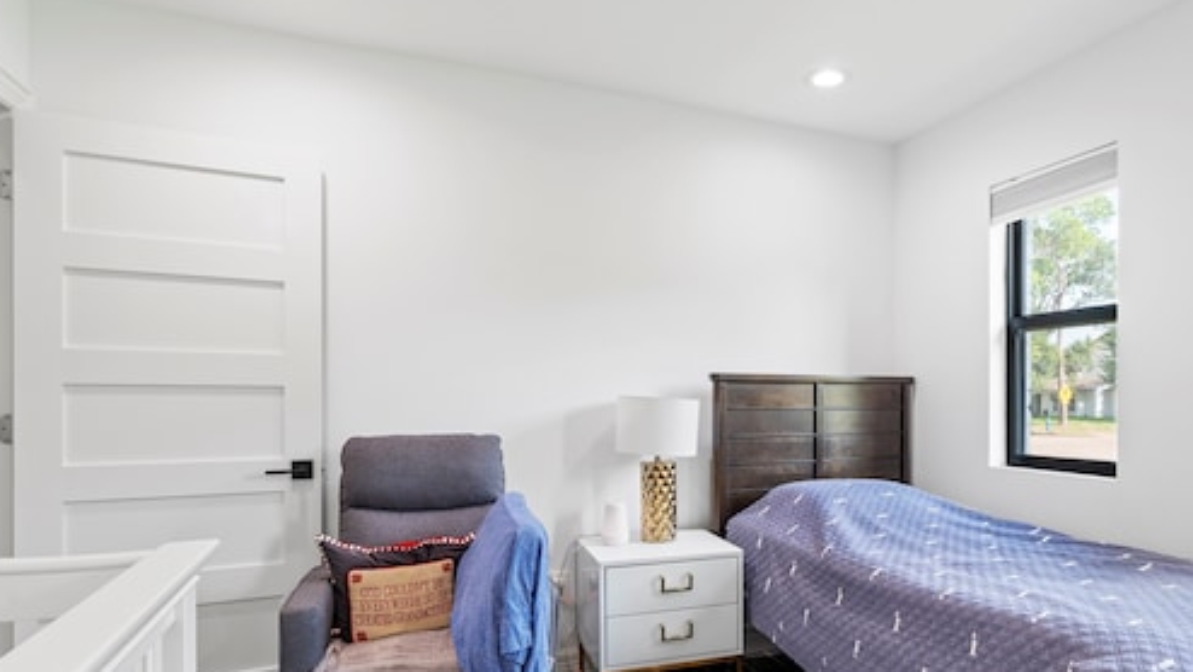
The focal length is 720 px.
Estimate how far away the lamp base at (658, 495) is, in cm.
295.7
